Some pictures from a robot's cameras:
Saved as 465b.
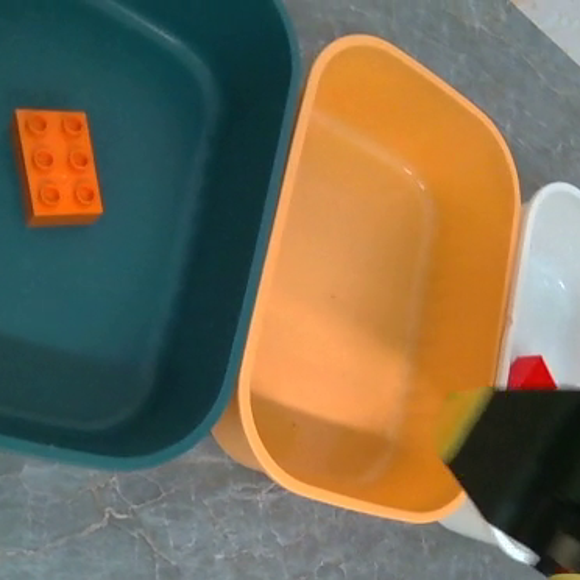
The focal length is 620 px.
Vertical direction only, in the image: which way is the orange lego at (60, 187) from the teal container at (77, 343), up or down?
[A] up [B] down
A
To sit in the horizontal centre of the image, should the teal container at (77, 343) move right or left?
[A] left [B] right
B
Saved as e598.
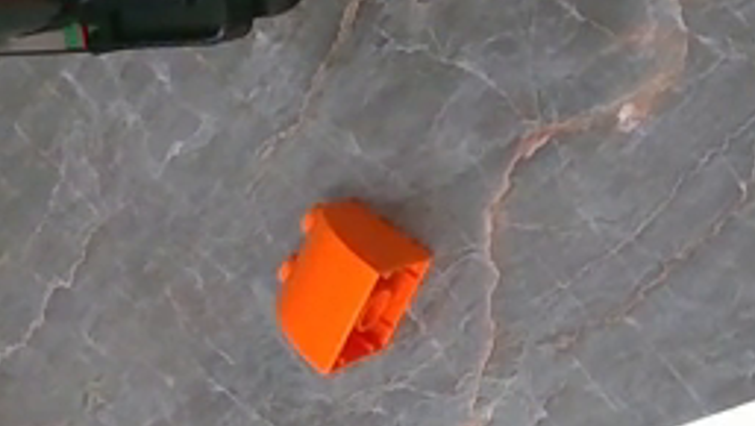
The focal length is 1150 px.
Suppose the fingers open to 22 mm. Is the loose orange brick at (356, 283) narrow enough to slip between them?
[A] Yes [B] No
B
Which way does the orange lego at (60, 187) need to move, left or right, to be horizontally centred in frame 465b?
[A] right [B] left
A
